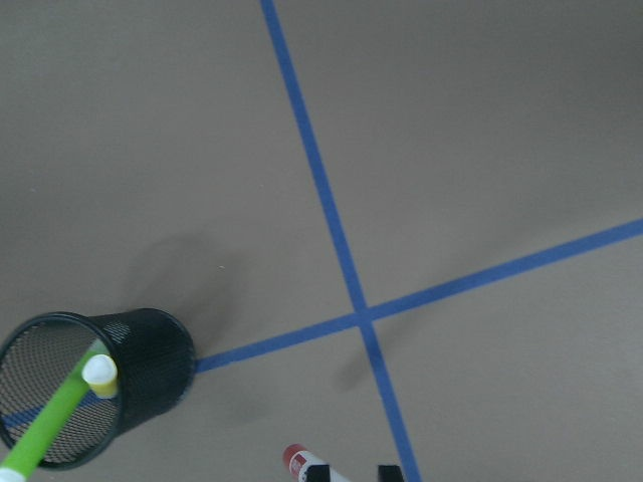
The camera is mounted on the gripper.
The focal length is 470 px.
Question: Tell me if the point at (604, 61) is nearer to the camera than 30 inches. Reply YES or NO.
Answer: YES.

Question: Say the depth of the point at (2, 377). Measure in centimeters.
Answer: 28.4 centimeters.

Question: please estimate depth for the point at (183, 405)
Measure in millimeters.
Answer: 356 millimeters.

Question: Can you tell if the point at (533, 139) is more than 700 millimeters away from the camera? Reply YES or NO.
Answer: NO.

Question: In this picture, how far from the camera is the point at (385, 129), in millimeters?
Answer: 343 millimeters.

